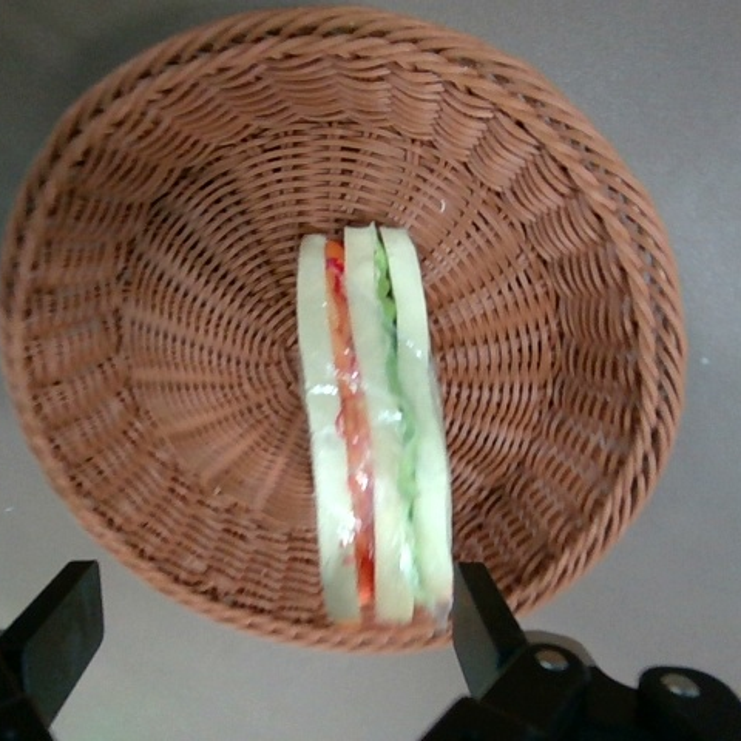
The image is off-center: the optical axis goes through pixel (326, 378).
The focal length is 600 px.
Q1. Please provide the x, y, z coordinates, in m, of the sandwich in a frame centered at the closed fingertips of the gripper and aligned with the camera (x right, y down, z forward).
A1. [0.029, -0.033, 0.053]

